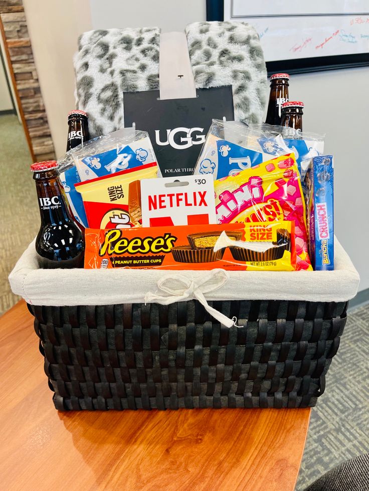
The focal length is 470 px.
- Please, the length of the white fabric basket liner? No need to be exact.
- 34cm end to end.
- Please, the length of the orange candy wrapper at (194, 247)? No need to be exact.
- 22cm end to end.
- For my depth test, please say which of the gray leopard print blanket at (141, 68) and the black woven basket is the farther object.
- The gray leopard print blanket is further.
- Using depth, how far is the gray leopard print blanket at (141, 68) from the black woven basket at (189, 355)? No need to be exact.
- Best guess: 45cm.
